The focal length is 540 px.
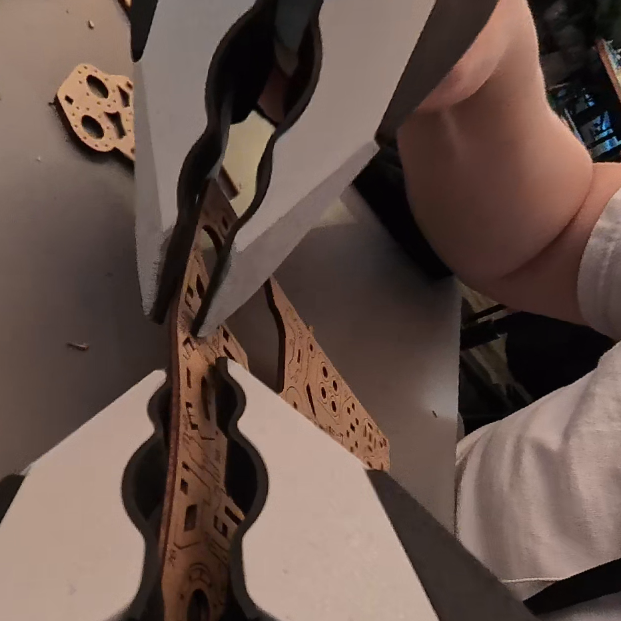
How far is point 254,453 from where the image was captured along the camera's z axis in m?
0.096

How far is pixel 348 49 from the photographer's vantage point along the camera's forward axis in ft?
0.491

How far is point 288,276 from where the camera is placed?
285 millimetres

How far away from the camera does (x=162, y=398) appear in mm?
114

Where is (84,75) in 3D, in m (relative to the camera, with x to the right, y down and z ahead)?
(-0.091, -0.088, 0.218)

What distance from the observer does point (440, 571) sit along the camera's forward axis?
75 mm

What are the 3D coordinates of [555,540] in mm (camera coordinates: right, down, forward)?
(124, 124, 292)

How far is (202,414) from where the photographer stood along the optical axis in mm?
131

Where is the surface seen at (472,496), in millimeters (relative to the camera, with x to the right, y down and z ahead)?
(96, 120, 341)

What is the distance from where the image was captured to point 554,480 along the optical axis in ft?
1.030

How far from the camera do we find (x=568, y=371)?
1.652 meters

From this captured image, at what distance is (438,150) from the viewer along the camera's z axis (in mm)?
344
